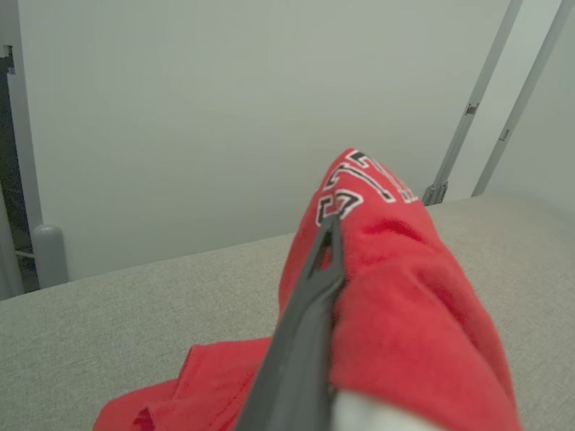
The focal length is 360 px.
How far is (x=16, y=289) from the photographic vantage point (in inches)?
24.60

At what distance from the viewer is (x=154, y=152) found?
24.34 inches

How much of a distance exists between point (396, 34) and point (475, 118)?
0.482m

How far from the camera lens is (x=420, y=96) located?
852 millimetres

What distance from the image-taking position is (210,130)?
0.639 metres

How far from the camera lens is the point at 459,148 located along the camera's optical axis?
3.538ft

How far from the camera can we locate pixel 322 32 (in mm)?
627

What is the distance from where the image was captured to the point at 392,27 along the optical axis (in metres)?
0.691

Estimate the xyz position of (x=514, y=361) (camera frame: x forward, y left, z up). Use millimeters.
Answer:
(312, -221, -145)

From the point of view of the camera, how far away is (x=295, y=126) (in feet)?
2.368

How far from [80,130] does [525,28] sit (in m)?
1.041

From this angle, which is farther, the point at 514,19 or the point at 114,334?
the point at 514,19

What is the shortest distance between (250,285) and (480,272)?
0.300m

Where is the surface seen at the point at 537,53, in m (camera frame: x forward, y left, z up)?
(0.817, -0.661, 0.435)

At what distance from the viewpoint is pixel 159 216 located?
69.3 cm

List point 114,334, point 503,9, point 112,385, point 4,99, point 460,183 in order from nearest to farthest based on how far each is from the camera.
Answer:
point 112,385, point 114,334, point 4,99, point 503,9, point 460,183

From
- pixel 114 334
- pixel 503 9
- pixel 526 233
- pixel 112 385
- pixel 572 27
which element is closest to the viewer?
pixel 112 385

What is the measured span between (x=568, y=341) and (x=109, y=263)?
72.6cm

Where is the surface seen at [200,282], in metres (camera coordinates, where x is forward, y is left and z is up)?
(0.376, 0.086, -0.068)

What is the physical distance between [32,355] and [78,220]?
37.5 centimetres

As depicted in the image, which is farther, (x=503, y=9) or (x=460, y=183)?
(x=460, y=183)

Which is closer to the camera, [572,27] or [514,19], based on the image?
[572,27]

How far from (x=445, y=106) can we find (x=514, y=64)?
0.228 m
